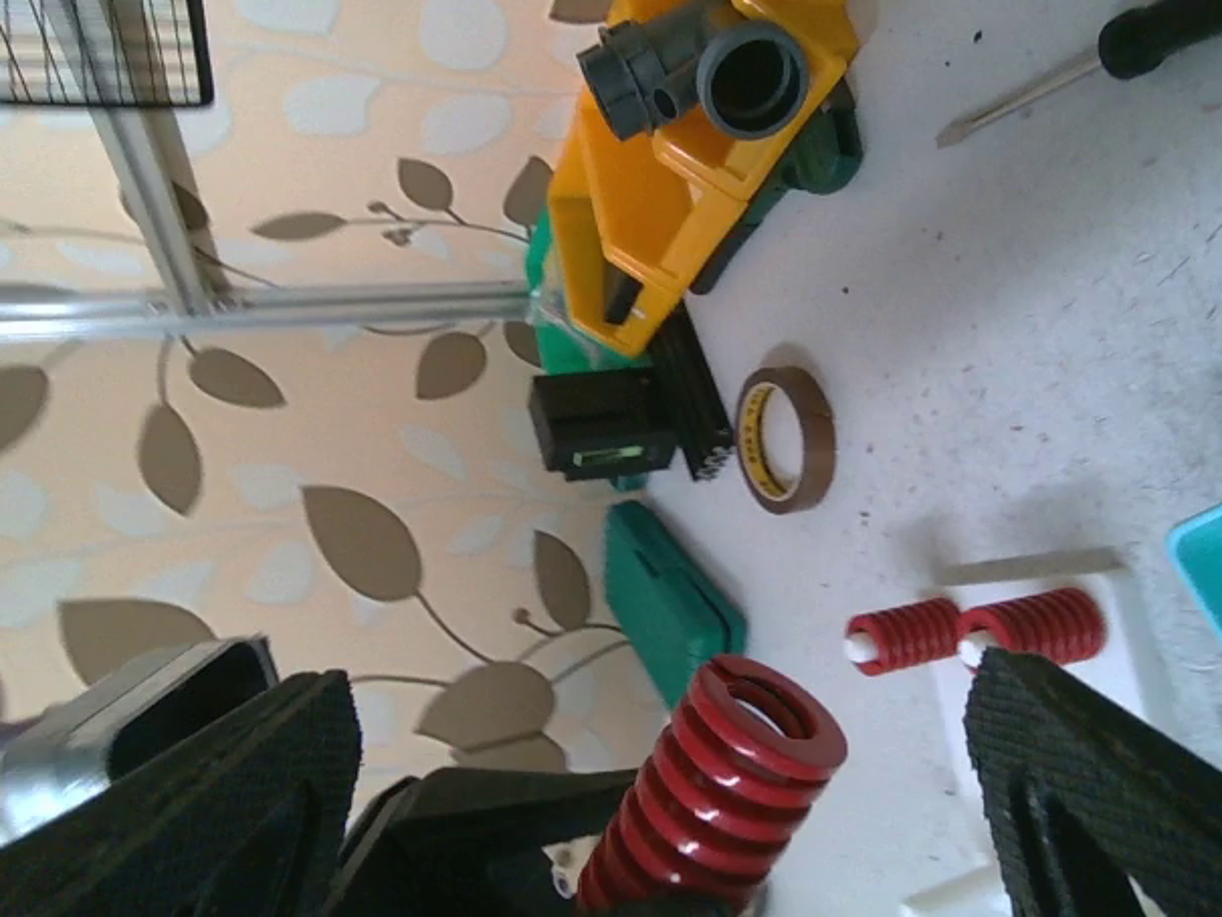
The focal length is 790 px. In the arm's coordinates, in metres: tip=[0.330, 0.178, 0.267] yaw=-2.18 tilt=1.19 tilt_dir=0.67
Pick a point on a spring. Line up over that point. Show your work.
Spring: pixel (718, 786)
Going straight down, the gripper lands: right of the picture
Gap right in the picture: about -0.017 m
Gap up in the picture: about -0.029 m
Picture right, in the arm's axes = (cos(yaw), sin(yaw)) = (cos(-2.18), sin(-2.18)) = (-0.572, -0.820)
Picture up, in the arm's axes = (-sin(yaw), cos(yaw)) = (0.820, -0.572)
Move = gap right * picture right + gap up * picture up = -0.017 * (-0.572, -0.820) + (-0.029) * (0.820, -0.572) = (-0.014, 0.031) m
New position = tip + move = (0.330, 0.178) + (-0.014, 0.031) = (0.316, 0.209) m
Length of the move = sqrt((-0.014)^2 + 0.031^2) = 0.034 m
Already lined up (within 0.02 m)? 0.034 >= 0.02, so no
